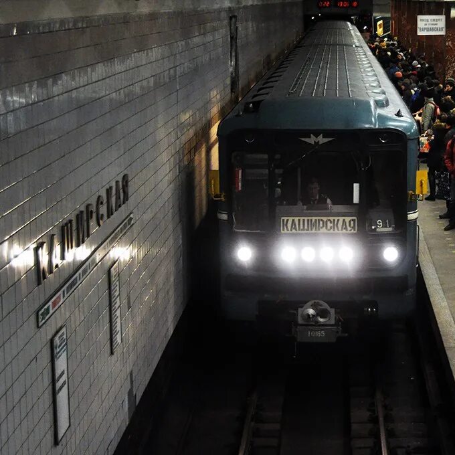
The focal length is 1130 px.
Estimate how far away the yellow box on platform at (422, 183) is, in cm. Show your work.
Opposite edges: (422, 169), (422, 196)
True size ≈ 23.1 cm
Size in pixels = 196 − 169 = 27 px
Distance = focal length × true size / size in pixels = 1130 × 23.1 / 27 = 966.8 cm
